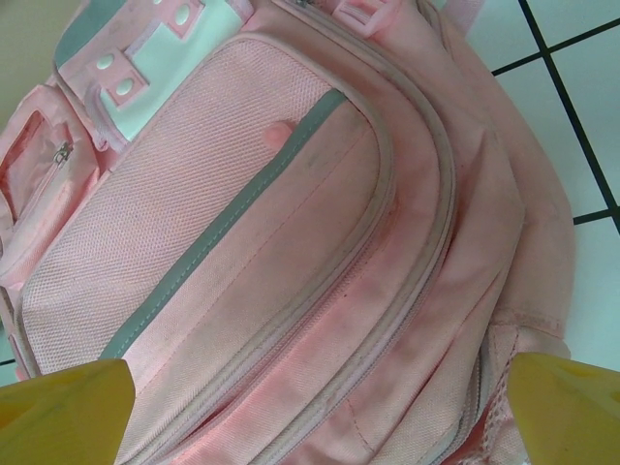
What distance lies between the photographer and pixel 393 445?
14.6cm

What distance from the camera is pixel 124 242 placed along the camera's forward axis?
0.663 ft

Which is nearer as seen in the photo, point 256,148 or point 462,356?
point 462,356

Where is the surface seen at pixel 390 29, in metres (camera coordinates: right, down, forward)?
(0.045, -0.114, 0.210)

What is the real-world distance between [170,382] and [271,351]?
4.9cm

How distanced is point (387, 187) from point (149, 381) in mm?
136

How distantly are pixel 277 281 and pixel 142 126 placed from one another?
0.137m

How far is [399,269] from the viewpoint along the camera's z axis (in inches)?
6.07

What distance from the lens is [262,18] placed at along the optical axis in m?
0.215

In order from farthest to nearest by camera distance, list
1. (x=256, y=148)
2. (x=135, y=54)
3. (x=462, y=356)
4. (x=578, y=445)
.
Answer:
(x=135, y=54), (x=256, y=148), (x=462, y=356), (x=578, y=445)

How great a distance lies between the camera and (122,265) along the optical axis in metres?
0.200

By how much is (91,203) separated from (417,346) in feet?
0.628

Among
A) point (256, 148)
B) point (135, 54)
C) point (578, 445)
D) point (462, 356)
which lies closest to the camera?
point (578, 445)

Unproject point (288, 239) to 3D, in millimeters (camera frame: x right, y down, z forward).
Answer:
(-9, 1, 160)

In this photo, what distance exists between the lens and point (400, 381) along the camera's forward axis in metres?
0.152

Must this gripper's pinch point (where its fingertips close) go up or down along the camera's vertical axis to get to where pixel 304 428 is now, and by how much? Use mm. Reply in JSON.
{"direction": "down", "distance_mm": 47}

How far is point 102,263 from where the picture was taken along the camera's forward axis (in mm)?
207

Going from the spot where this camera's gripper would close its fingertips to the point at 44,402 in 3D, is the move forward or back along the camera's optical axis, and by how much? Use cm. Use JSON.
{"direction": "back", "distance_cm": 2.3}

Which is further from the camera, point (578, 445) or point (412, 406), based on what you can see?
point (412, 406)

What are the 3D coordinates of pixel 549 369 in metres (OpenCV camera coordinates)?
(0.049, 0.027, 0.078)

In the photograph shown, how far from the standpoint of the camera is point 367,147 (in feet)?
0.517

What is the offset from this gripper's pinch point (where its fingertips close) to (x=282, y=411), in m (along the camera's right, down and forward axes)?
(-0.014, 0.040, 0.070)

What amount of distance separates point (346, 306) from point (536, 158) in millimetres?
117

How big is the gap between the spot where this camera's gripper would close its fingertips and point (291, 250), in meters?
0.072

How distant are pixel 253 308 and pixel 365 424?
0.216 feet

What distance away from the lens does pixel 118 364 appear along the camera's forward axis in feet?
0.291

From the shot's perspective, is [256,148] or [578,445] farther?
[256,148]
